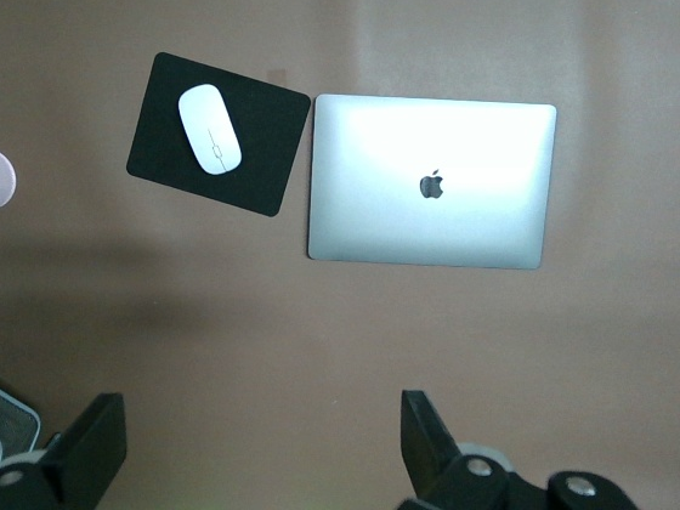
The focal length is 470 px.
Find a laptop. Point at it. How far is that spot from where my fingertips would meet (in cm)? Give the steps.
Where the fingertips would meet: pixel (265, 401), depth: about 16.4 cm
Laptop: pixel (421, 181), depth: about 60.0 cm
Ahead = object depth - fingertip depth = 60.0 - 16.4 = 43.6 cm
Right of the fingertips: about 17.2 cm
Down from the fingertips: about -11.6 cm
Total distance = sqrt(ahead^2 + right^2 + down^2) = sqrt(43.6^2 + 17.2^2 + (-11.6)^2) = 48.3 cm
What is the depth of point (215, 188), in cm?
61.6
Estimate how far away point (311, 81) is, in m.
0.60
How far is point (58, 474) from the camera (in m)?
0.11
